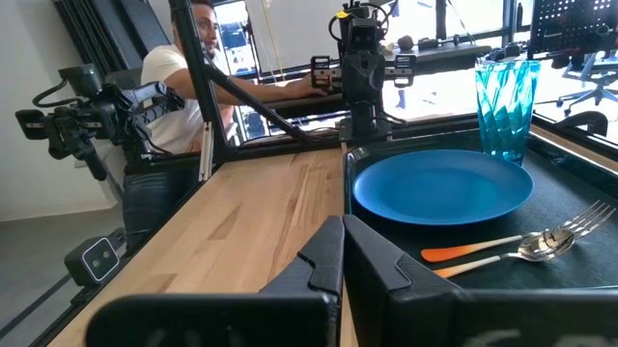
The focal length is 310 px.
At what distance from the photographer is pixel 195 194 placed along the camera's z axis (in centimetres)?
63.1

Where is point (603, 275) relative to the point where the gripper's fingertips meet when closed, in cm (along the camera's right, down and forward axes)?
(25.9, 7.4, 17.9)

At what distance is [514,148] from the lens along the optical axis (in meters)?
0.518

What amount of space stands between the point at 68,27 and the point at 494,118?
3192mm

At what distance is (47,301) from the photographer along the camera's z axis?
77.39 inches

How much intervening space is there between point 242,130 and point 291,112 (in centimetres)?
30.0

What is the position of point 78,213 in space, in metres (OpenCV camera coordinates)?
(-2.406, 0.393, 3.183)

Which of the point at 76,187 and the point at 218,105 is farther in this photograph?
the point at 76,187

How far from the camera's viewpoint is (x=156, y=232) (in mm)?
512

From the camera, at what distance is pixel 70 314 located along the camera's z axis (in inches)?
14.16

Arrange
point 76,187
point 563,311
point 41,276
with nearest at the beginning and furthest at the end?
point 563,311, point 41,276, point 76,187

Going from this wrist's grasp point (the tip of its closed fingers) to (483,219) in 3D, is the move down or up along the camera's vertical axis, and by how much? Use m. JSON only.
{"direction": "down", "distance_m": 0.033}

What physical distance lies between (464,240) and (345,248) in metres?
0.333

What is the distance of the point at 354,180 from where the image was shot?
21.65 inches

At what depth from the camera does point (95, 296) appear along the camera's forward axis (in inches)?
15.14

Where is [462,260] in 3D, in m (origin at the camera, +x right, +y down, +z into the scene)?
(0.159, 0.092, 0.336)

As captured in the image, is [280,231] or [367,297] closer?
[367,297]

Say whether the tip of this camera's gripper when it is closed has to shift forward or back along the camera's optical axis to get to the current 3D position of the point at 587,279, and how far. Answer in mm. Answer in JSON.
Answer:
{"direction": "forward", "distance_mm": 178}

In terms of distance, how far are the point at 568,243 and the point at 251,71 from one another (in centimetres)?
341.3

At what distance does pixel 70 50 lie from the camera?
8.486 ft

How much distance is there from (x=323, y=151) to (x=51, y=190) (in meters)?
3.473

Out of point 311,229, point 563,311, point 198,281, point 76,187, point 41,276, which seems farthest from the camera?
point 76,187

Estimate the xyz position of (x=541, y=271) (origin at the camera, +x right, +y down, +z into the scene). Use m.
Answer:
(0.223, 0.094, 0.304)

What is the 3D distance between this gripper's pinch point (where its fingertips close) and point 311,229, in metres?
0.341

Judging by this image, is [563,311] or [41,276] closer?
[563,311]

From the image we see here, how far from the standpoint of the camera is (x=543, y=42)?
2111 mm

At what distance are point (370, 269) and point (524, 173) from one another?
0.461 metres
